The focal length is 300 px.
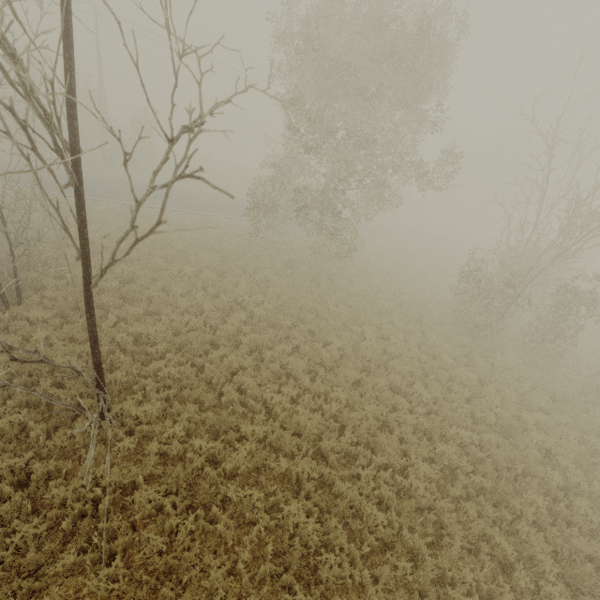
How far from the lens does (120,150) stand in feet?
94.1

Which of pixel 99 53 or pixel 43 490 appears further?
pixel 99 53

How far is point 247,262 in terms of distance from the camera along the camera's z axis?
16250 millimetres

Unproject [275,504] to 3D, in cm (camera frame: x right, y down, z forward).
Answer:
(-55, 450, 659)

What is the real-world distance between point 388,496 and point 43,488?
725 cm

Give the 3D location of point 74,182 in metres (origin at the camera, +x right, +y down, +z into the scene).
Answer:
(-3.59, -1.87, 4.78)

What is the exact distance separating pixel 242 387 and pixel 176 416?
1881 millimetres

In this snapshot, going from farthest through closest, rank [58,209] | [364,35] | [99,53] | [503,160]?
1. [503,160]
2. [99,53]
3. [364,35]
4. [58,209]

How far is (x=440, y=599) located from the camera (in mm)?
5809

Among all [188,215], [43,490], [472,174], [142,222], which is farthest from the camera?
[472,174]

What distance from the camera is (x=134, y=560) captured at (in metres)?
5.28

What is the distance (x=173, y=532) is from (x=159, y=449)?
189 cm

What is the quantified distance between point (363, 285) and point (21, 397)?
15.5m

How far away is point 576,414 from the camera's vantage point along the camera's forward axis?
11.1m

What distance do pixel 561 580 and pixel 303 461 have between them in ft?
20.2

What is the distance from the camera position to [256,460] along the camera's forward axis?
24.1ft

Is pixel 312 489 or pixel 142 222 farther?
pixel 142 222

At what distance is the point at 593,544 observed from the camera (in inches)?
283

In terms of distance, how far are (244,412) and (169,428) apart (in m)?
1.97

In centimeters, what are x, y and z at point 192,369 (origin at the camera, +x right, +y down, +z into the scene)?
(-321, 209, 898)

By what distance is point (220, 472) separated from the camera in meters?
6.84

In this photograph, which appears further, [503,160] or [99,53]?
[503,160]

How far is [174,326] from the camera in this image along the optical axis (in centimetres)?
1055
